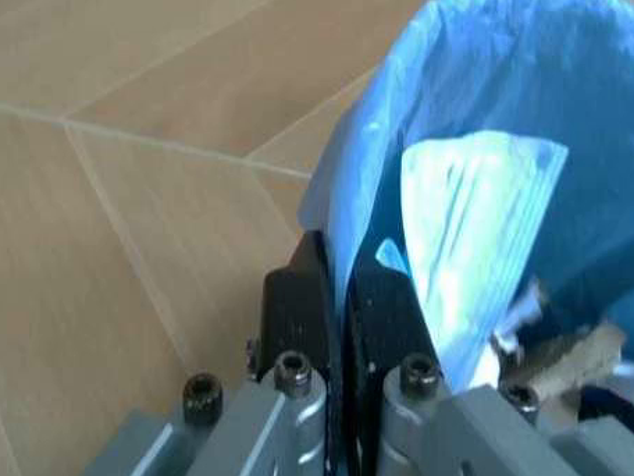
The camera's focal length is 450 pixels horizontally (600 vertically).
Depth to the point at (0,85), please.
The camera is separated from the point at (0,85) by 53 centimeters.
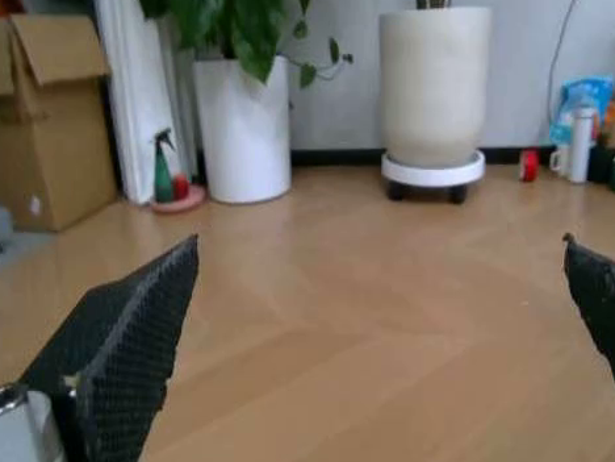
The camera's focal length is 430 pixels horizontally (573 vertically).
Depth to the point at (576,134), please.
The camera is separated from the point at (576,134) by 160 centimeters.
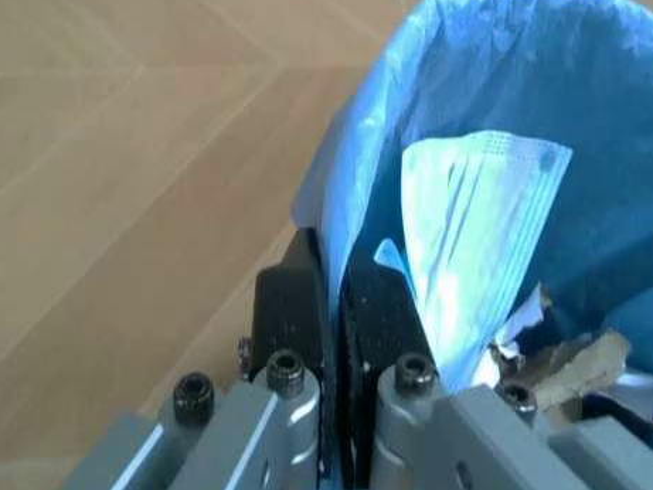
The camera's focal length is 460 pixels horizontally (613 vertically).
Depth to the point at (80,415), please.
The camera is separated from the point at (80,415) by 44 centimeters.
